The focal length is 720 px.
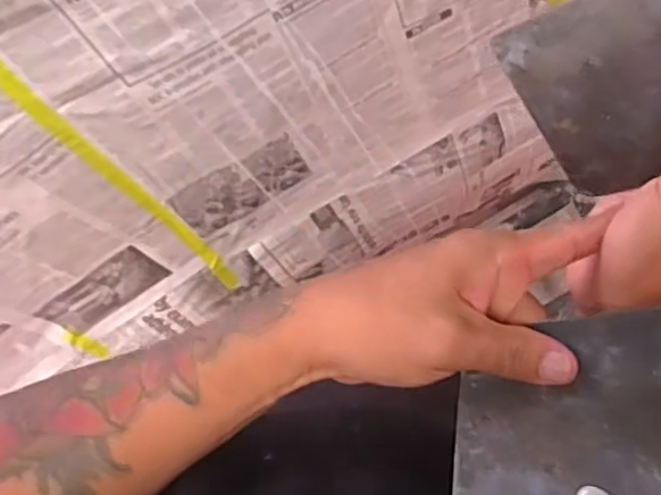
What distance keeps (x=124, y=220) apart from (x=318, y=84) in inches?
9.83

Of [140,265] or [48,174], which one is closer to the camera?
[48,174]

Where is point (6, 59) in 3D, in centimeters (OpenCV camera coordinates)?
(-24.1, -13.9, 67.6)

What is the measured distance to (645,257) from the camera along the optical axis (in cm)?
29.9

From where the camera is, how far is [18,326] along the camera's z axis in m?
0.91

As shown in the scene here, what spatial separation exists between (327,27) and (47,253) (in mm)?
370

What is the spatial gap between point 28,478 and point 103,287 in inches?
24.70

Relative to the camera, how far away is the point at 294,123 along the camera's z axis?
83.2cm

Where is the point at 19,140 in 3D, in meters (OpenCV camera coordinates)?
(-0.256, -0.085, 0.732)

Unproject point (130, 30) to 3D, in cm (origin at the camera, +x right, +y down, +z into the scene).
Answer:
(-15.2, -17.1, 68.3)

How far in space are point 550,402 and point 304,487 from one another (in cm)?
11.5

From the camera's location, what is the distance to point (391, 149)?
92.2 centimetres

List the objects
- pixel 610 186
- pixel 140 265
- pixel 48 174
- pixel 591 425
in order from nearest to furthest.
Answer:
pixel 591 425
pixel 610 186
pixel 48 174
pixel 140 265

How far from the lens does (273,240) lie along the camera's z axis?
0.95 meters

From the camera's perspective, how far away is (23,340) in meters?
0.93

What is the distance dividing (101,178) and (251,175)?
14.9 centimetres

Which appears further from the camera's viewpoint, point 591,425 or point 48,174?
point 48,174

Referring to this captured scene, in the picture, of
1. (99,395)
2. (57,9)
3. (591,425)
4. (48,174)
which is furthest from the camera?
(48,174)

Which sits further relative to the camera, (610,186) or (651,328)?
(610,186)

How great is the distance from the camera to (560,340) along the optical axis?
305 millimetres

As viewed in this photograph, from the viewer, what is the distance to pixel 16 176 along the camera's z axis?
2.490 feet

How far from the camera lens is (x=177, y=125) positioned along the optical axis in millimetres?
776

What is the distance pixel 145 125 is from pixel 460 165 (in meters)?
0.41
